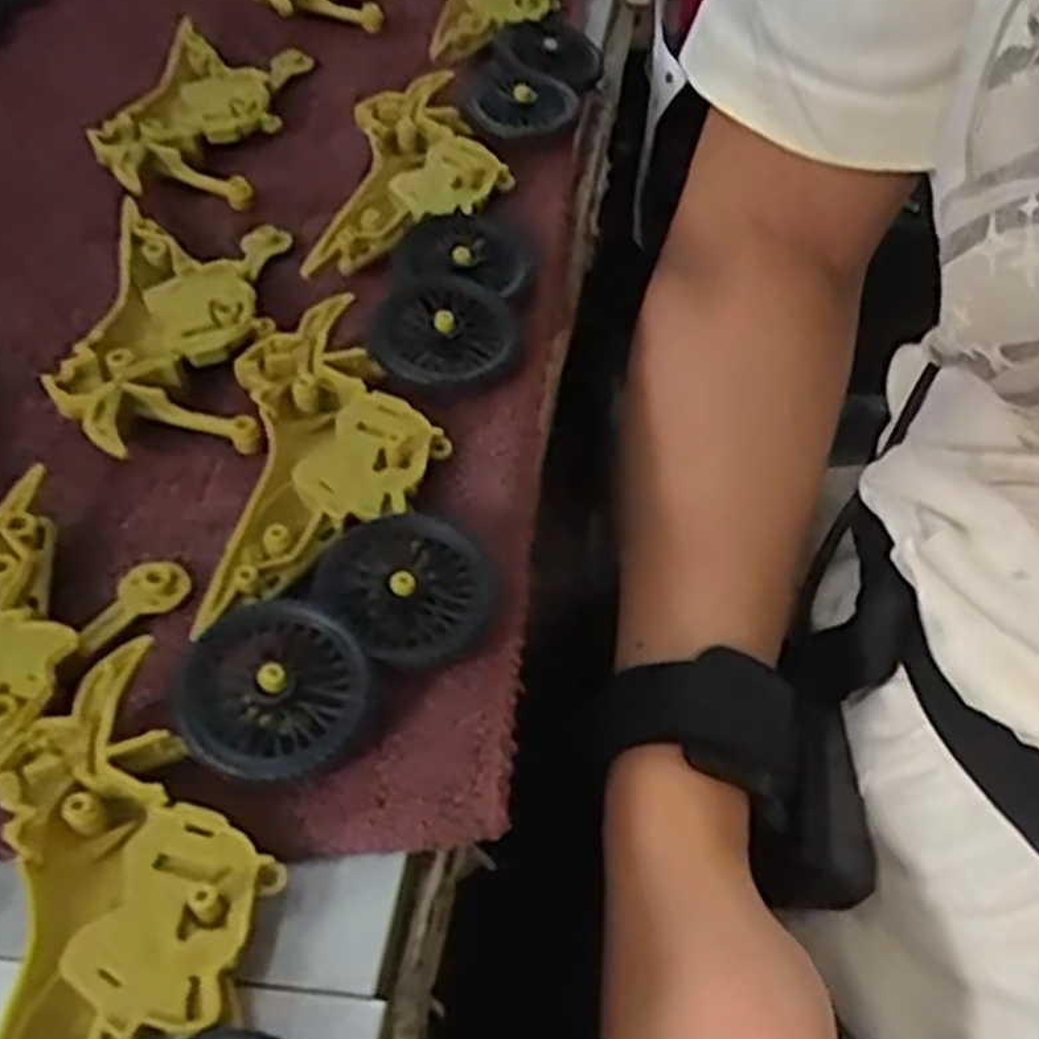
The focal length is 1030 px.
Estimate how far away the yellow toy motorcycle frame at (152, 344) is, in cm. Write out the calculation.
Edges: (163, 228), (115, 459)
Real size ≈ 6.3 cm
Size in pixels = √((163 - 115)² + (459 - 228)²) = 236 px
Depth = focal length · real size / size in pixels = 1030 · 6.3 / 236 = 27.5 cm
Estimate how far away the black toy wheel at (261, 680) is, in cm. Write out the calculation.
Edges: (172, 692), (374, 692)
Real size ≈ 4.0 cm
Size in pixels = 374 - 172 = 202 px
Depth = focal length · real size / size in pixels = 1030 · 4.0 / 202 = 20.4 cm
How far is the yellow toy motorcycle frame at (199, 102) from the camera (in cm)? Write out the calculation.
Edges: (204, 35), (129, 193)
Real size ≈ 5.8 cm
Size in pixels = √((204 - 129)² + (193 - 35)²) = 175 px
Depth = focal length · real size / size in pixels = 1030 · 5.8 / 175 = 34.1 cm
